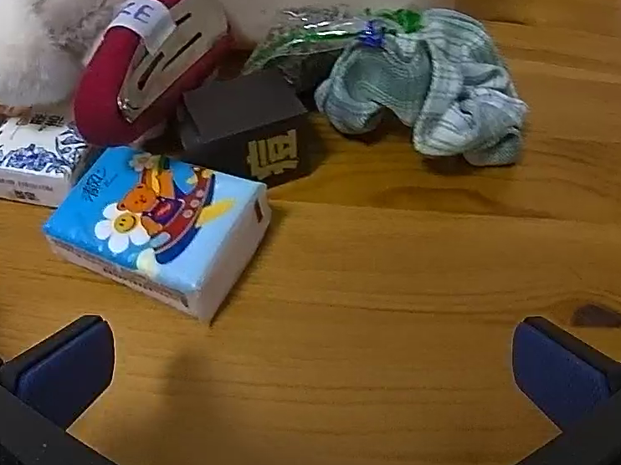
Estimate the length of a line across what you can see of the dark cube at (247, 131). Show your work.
Physical span ≈ 4.6 cm
Edges: (182, 146), (308, 118)
Span in pixels = √((308 - 182)² + (146 - 118)²) = 129 px
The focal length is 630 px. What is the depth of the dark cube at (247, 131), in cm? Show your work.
Distance = focal length × physical span / span in pixels = 630 × 4.6 / 129 = 22.5 cm
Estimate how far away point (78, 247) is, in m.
0.20
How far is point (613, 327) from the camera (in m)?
0.20
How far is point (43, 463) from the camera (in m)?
0.06
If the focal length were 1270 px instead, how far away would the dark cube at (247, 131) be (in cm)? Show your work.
Distance = focal length × physical span / span in pixels = 1270 × 4.6 / 129 = 45.3 cm
